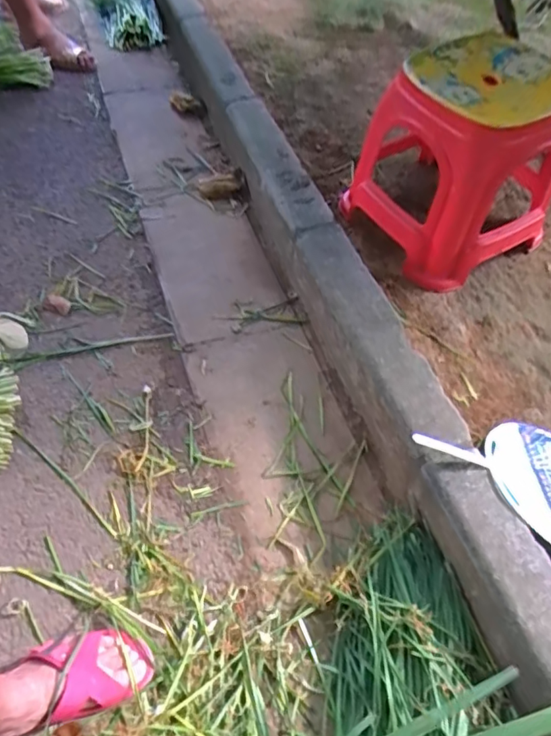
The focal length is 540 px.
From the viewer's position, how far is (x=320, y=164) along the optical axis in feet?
4.170

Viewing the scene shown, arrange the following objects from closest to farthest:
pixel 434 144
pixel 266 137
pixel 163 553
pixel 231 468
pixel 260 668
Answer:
1. pixel 260 668
2. pixel 163 553
3. pixel 231 468
4. pixel 434 144
5. pixel 266 137

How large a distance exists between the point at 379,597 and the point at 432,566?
3.27 inches

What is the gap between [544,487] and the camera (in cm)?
76.1

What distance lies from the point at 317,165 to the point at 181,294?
0.470 meters

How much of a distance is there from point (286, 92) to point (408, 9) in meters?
0.532

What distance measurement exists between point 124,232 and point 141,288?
0.176m

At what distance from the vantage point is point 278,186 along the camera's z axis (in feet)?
3.590

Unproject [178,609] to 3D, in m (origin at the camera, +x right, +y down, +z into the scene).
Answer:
(-0.130, 0.325, 0.694)

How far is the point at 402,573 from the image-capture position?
70.9 centimetres

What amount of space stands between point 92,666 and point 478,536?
497 millimetres

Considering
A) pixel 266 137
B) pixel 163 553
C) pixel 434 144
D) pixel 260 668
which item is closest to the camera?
pixel 260 668

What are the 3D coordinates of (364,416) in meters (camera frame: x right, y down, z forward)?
(0.144, 0.082, 0.887)

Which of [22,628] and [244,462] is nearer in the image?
[22,628]

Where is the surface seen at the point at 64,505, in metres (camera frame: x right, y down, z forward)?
(-0.319, 0.209, 0.784)

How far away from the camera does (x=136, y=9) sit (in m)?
1.441

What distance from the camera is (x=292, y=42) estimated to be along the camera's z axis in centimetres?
157.0

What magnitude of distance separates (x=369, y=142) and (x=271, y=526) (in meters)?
0.690

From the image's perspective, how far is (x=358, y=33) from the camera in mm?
1668

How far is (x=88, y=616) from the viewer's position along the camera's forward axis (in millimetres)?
676

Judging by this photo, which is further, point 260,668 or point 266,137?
point 266,137

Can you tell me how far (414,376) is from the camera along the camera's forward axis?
82.4 cm

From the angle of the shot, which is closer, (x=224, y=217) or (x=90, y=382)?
(x=90, y=382)
